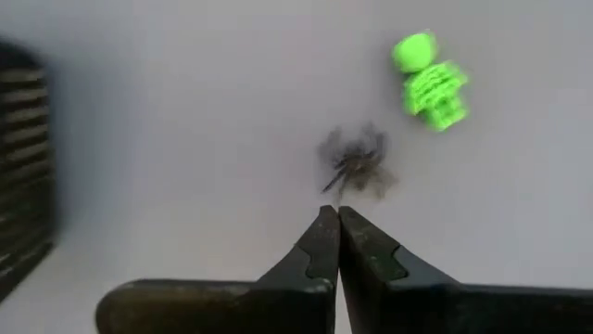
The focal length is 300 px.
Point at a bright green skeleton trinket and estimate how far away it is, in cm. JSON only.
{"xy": [435, 82], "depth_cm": 10.2}
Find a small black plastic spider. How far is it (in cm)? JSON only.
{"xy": [355, 158], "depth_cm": 12.1}
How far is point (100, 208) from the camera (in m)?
0.133
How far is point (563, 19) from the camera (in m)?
0.104
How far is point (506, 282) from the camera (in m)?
0.134
